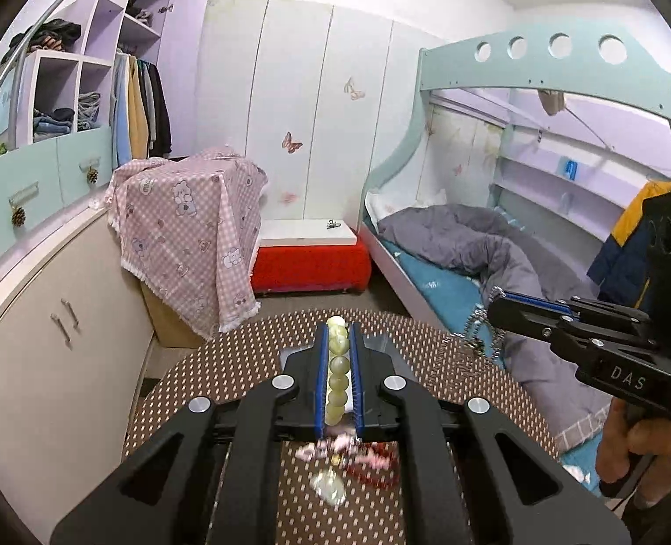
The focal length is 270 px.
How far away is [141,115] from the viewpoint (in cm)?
80.8

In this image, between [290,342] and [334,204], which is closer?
[290,342]

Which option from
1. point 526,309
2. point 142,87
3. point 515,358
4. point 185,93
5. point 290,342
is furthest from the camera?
point 185,93

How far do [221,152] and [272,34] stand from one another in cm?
78.0

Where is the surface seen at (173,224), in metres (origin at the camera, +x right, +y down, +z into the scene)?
(-0.588, -0.171, 0.849)

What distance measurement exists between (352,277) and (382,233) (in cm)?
32.1

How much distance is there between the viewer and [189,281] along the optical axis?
3.117ft

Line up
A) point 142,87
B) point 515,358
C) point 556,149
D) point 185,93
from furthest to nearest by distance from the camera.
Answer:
point 556,149 > point 185,93 > point 142,87 > point 515,358

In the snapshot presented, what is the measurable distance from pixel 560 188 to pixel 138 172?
2284 mm

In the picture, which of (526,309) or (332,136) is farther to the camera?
(332,136)

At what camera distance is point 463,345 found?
1.388ft

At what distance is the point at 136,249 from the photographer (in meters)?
0.85

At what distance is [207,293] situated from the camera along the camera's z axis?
0.98 meters

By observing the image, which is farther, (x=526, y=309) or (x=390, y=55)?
(x=390, y=55)

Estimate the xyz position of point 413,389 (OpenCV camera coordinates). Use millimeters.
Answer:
(23, 35, 73)

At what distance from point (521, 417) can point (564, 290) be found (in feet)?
3.27

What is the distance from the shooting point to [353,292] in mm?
1728

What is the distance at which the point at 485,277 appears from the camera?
3.696 feet

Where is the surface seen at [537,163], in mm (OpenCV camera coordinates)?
(1436, -766, 1414)

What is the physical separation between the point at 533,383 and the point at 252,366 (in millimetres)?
713

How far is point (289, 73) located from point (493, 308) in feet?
5.35

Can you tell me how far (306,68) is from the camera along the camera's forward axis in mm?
1236

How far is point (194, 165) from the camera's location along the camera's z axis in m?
0.97
